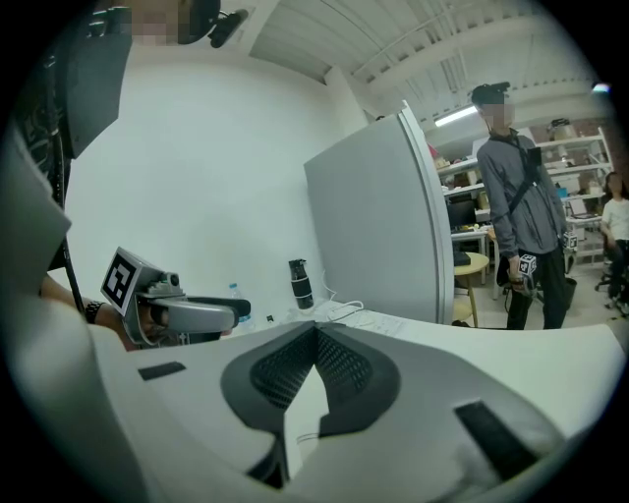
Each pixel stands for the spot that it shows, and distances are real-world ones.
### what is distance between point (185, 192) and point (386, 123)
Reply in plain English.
Close to 0.843 m.

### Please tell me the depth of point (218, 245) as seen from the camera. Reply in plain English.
0.562 m.

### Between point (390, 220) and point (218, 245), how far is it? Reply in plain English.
I'd say 0.688 m.

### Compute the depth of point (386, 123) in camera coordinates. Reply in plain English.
0.411 m, roughly.

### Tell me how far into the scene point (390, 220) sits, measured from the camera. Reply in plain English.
About 0.496 m.

